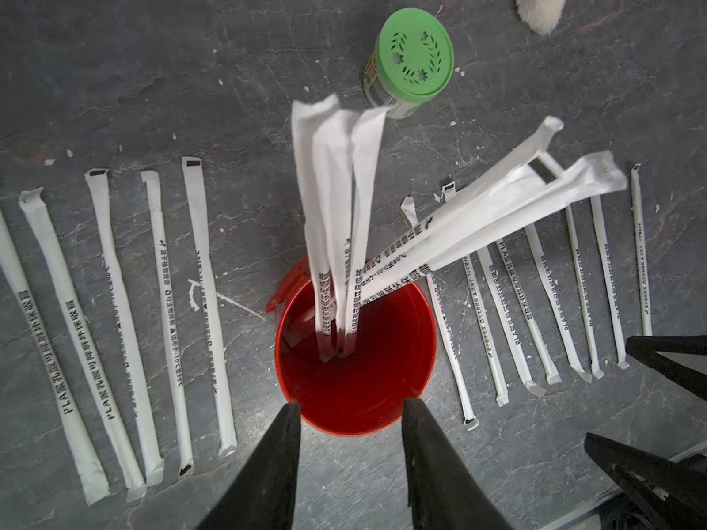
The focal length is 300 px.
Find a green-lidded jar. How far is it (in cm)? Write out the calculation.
Location: (411, 63)
Edge pixels: (374, 51), (448, 81)
Size in pixels = sqrt((448 - 374)^2 + (81 - 51)^2) = 80 px
Physical size: about 6.6 cm
Distance from the camera = focal length * physical size / size in pixels = 300 * 6.6 / 80 = 24.8 cm
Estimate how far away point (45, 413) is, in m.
0.220
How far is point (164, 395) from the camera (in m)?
0.240
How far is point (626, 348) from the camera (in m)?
0.238
